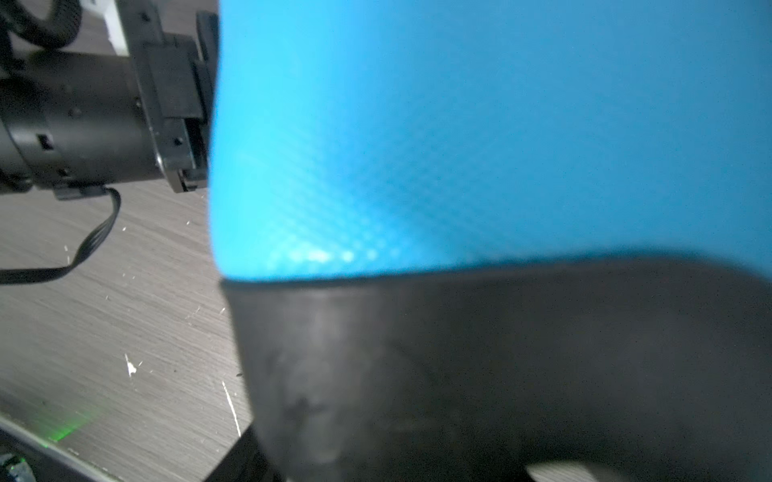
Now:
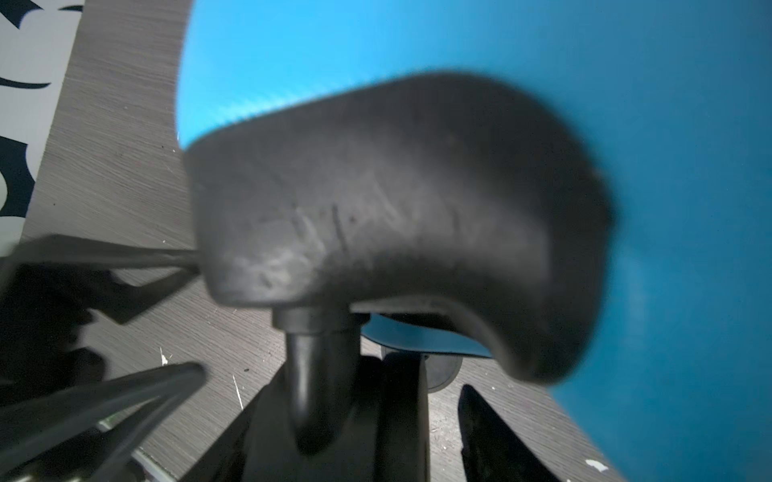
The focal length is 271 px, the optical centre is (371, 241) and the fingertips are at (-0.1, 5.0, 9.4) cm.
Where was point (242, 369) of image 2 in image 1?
[234, 374]
